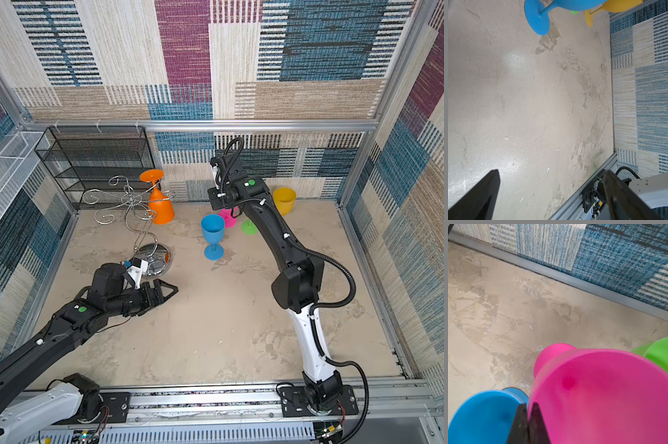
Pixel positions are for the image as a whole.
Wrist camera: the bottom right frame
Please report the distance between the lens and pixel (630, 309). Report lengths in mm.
388 millimeters
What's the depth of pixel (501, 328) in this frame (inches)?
13.5 inches
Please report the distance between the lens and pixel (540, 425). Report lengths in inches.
3.2 inches
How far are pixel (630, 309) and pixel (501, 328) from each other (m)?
0.263 meters
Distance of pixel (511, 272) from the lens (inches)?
14.6 inches
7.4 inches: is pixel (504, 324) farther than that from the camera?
yes
